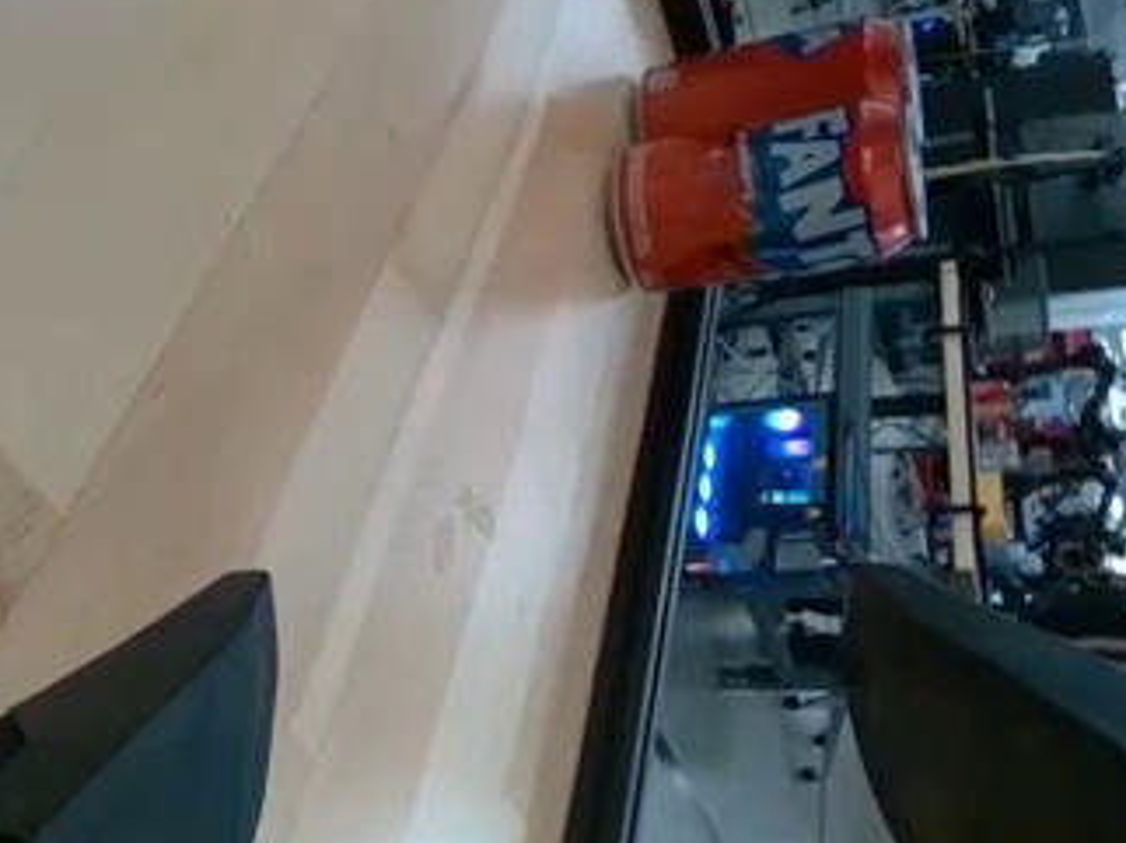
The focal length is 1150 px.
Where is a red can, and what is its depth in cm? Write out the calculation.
Location: (711, 96)
Edge pixels: (640, 111), (911, 58)
Size in the image = √((911 − 640)² + (111 − 58)²) = 276 px
True size ≈ 12.0 cm
Depth = focal length × true size / size in the image = 1150 × 12.0 / 276 = 50.0 cm
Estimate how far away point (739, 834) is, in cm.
337.4
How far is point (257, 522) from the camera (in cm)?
26.6
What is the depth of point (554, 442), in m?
0.432
